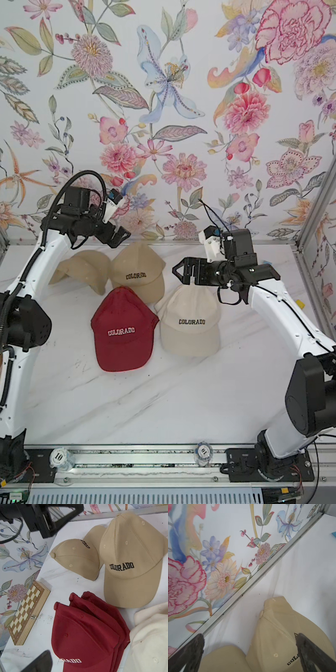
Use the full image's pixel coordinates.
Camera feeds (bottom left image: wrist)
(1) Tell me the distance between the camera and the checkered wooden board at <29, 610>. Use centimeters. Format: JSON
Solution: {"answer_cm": 62.2}
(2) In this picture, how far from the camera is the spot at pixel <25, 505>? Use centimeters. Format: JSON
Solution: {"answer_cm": 21.9}
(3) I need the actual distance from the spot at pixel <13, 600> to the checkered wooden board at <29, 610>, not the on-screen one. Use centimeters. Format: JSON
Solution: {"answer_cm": 19.9}
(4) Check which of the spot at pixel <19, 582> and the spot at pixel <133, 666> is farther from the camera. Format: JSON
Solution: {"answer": "spot at pixel <19, 582>"}
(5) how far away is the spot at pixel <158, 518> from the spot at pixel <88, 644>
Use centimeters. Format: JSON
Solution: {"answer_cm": 37.2}
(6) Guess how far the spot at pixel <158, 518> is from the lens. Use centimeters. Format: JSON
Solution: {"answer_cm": 34.4}
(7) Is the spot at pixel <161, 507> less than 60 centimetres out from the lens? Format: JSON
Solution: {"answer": true}
